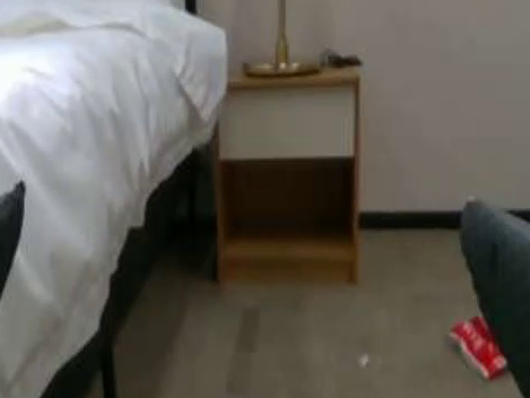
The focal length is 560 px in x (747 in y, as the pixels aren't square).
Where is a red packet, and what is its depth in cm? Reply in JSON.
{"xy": [483, 362], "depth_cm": 116.9}
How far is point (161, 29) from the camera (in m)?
1.268
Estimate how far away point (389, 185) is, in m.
1.883
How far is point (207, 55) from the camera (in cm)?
130.5
